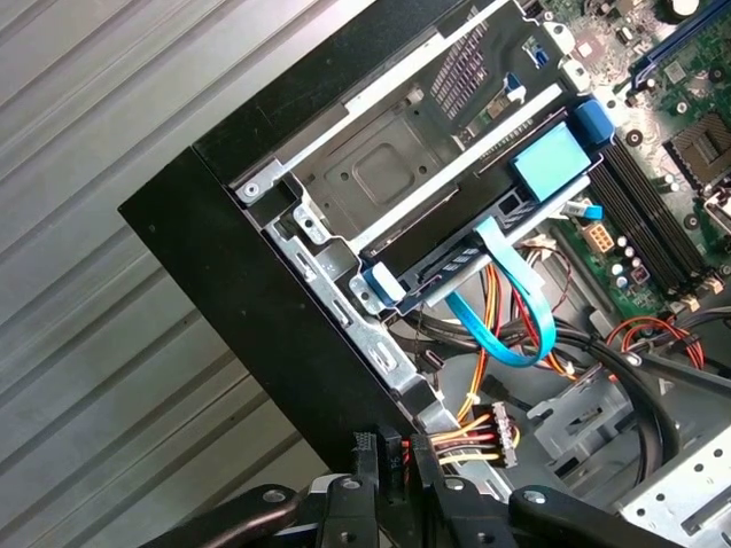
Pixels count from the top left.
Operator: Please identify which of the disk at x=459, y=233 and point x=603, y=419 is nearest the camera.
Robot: The disk at x=459, y=233.
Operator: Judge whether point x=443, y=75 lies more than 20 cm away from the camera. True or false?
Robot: True.
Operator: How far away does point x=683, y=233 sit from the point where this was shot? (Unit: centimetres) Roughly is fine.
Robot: 32 cm.
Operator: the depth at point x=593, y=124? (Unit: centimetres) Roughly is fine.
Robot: 18 cm.
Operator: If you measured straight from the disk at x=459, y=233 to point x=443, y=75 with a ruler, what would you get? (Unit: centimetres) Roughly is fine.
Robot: 14 cm.
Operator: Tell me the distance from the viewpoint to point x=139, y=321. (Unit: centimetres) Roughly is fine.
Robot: 34 cm.
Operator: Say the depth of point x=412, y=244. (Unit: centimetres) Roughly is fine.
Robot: 18 cm.
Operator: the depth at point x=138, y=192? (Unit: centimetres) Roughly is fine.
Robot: 16 cm.
